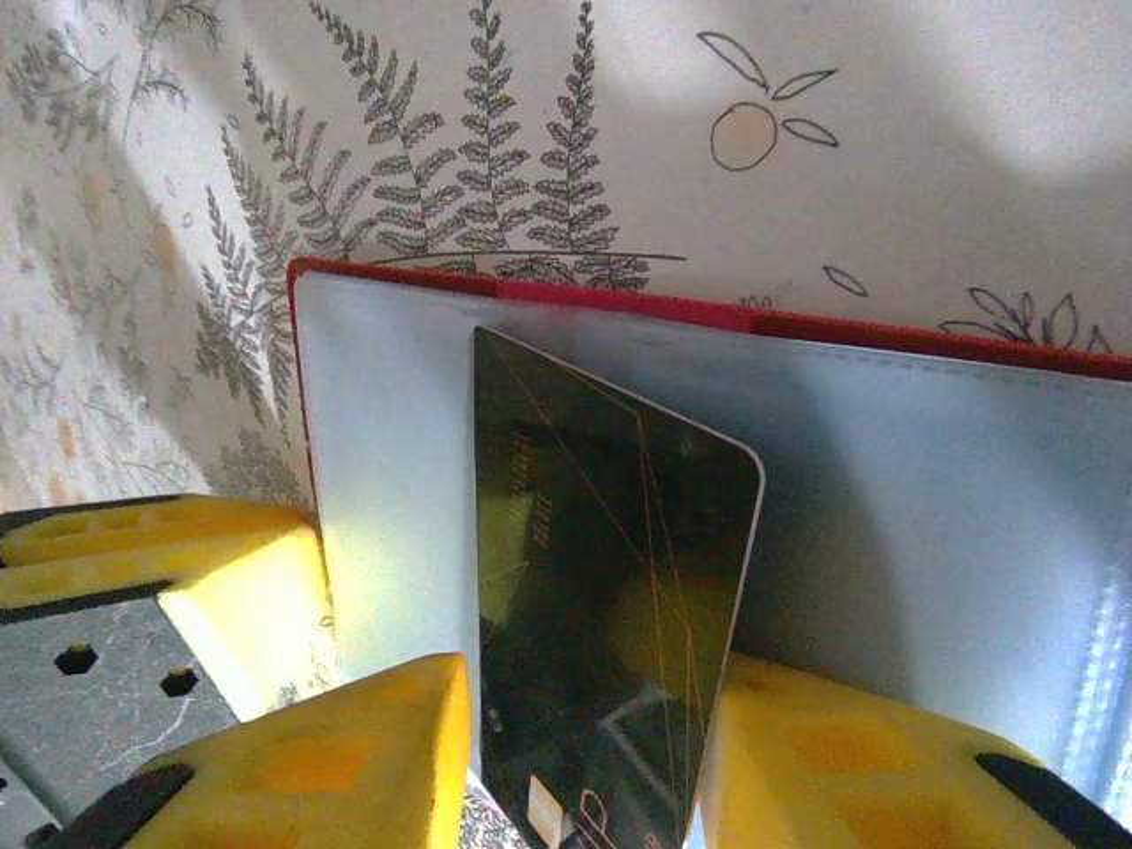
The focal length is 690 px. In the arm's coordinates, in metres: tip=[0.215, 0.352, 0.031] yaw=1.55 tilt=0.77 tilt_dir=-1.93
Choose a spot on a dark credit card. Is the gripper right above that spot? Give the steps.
Dark credit card: pixel (602, 604)
Spot straight below the gripper: (587, 682)
Gap right in the image: about 0.003 m
Gap up in the image: about 0.013 m
Image right, in the arm's axes = (cos(yaw), sin(yaw)) = (cos(1.55), sin(1.55)) = (0.021, 1.000)
Image up, in the arm's axes = (-sin(yaw), cos(yaw)) = (-1.000, 0.021)
Move = gap right * image right + gap up * image up = 0.003 * (0.021, 1.000) + 0.013 * (-1.000, 0.021) = (-0.013, 0.003) m
Goal = tip + move = (0.215, 0.352) + (-0.013, 0.003) = (0.202, 0.355) m
Distance to move = sqrt((-0.013)^2 + 0.003^2) = 0.013 m
Lined up (within 0.02 m)? 0.013 < 0.02, so yes
